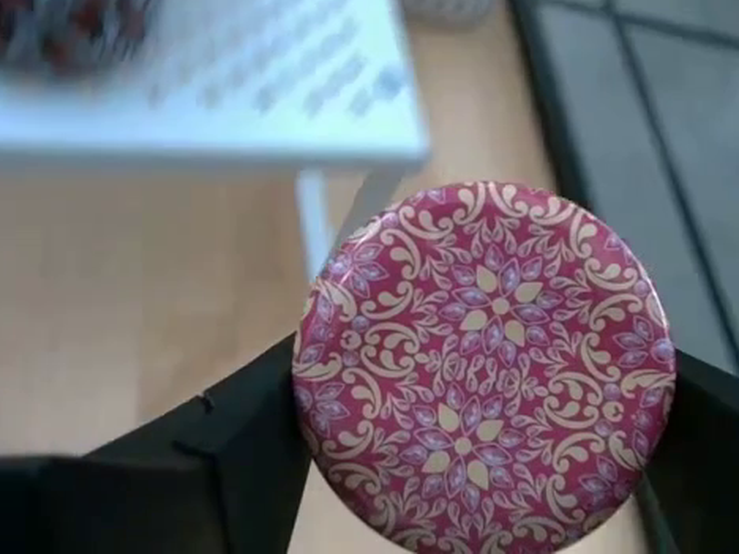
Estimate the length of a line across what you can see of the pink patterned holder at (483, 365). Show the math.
True span ≈ 6.1 cm
Opposite edges: (294, 368), (673, 368)
Span in the image = 673 - 294 = 379 px
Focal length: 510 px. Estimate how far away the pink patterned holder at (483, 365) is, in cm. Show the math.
Distance = focal length × true span / span in the image = 510 × 6.1 / 379 = 8.2 cm
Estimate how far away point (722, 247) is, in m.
1.89
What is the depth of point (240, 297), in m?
0.29
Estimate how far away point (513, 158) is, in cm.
40.8
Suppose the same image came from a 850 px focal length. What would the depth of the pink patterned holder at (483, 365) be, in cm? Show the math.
Distance = focal length × true span / span in the image = 850 × 6.1 / 379 = 13.7 cm
